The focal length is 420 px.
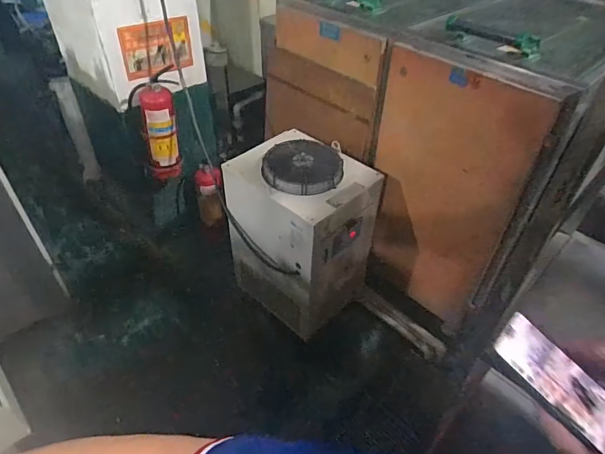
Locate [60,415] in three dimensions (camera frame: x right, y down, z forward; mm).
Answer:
(-937, 729, 1625)

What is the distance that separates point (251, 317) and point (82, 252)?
93.3 centimetres

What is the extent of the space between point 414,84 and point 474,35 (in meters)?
0.20

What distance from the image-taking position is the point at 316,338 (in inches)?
60.38

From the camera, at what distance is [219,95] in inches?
81.54

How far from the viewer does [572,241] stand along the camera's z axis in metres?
1.02

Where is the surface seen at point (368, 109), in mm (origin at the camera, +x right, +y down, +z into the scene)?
(220, -392, 1400)

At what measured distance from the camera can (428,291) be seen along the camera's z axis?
61.81 inches

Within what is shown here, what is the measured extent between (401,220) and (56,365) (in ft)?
4.72

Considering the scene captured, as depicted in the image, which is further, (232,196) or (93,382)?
(93,382)

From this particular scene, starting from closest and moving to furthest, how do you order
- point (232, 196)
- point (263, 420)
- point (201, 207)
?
1. point (232, 196)
2. point (263, 420)
3. point (201, 207)

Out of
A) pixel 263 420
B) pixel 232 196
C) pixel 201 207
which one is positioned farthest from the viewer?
pixel 201 207

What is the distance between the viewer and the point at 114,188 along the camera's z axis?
205.9 cm

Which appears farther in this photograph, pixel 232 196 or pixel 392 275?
pixel 392 275

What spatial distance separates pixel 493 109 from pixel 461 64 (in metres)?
0.14

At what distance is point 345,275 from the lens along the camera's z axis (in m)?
1.56

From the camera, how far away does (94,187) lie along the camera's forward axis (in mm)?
2054

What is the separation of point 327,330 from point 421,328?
0.39 metres

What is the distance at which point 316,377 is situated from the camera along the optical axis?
1551mm

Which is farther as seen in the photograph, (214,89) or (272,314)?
(214,89)

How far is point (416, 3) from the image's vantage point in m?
1.53

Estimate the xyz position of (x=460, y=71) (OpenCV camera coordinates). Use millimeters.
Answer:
(415, -408, 1098)

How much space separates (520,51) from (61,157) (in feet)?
7.82
